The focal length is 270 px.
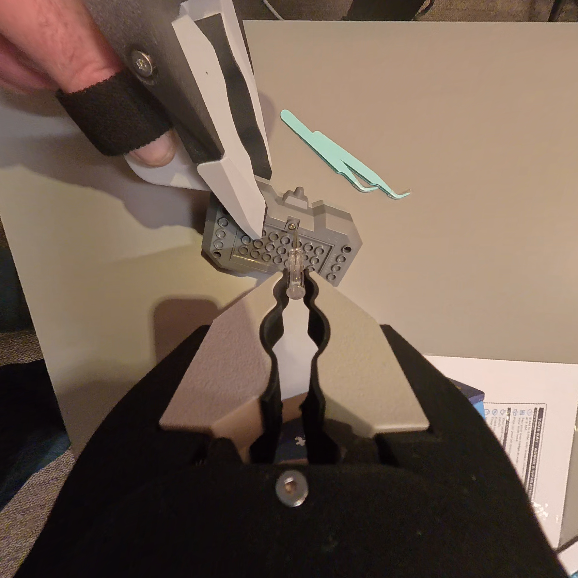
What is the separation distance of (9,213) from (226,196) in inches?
6.38

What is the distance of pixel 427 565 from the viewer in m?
0.04

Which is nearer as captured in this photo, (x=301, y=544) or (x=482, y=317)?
(x=301, y=544)

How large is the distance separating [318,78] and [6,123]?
0.22 meters

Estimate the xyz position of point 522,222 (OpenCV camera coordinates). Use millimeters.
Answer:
(243, -69, 281)

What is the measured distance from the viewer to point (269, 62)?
0.22m

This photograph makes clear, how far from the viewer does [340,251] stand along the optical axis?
0.607ft

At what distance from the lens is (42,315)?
19.3 centimetres

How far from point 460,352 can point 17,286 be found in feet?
1.85

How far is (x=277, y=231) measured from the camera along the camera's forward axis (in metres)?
0.18

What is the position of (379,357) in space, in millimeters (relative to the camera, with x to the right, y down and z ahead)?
(27, 21, 80)

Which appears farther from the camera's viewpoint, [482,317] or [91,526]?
[482,317]

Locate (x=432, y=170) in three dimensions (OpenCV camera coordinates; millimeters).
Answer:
(135, -110, 256)

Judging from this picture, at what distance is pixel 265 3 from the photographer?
96.5cm

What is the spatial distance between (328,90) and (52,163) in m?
0.21

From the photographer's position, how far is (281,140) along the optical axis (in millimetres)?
226

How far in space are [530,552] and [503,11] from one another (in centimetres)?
188.1

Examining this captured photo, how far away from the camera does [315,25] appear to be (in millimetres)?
230

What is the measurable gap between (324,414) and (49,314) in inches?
8.41

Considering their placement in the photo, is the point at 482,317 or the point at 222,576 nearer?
the point at 222,576

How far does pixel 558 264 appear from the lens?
0.29 m
